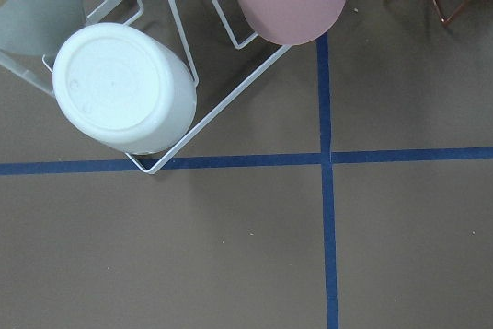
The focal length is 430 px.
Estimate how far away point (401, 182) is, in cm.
36.7
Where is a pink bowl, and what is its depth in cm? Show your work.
Pixel: (283, 22)
Opposite edges: (248, 22), (334, 22)
Size in pixels = 334 - 248 = 86 px
Physical size ≈ 6.0 cm
Depth = focal length * physical size / size in pixels = 430 * 6.0 / 86 = 30.0 cm
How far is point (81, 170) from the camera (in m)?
0.361
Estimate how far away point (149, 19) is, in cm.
36.0
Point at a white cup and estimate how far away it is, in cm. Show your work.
Pixel: (124, 89)
Opposite edges: (98, 140), (149, 38)
Size in pixels = sqrt((149 - 98)^2 + (140 - 38)^2) = 114 px
Physical size ≈ 5.5 cm
Depth = focal length * physical size / size in pixels = 430 * 5.5 / 114 = 20.7 cm
